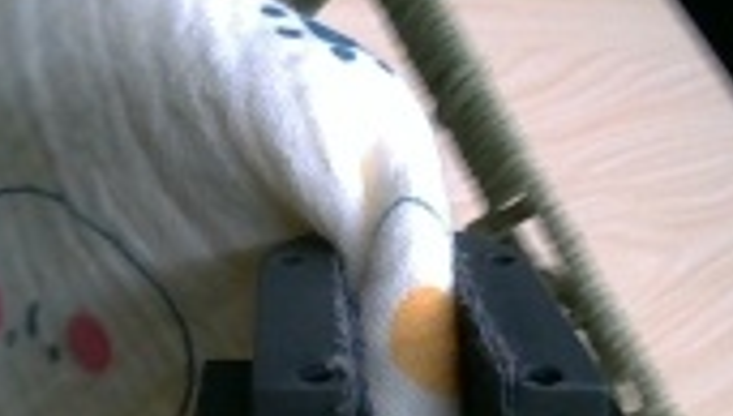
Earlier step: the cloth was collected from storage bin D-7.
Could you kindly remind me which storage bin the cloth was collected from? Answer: Bin D-7
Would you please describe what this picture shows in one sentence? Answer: A dark two-jawed gripper is holding a fold of pale cloth with a printed pattern, with a greenish, ridged bar and a light wood-grain surface behind it.
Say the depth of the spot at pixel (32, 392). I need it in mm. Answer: Around 147 mm.
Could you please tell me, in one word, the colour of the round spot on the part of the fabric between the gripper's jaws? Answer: Orange
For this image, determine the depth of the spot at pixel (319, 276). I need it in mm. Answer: 100 mm from the camera.
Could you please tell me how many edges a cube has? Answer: Twelve edges
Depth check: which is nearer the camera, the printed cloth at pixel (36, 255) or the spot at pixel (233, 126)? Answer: The spot at pixel (233, 126) is closest.
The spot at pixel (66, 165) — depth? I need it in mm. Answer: 140 mm.
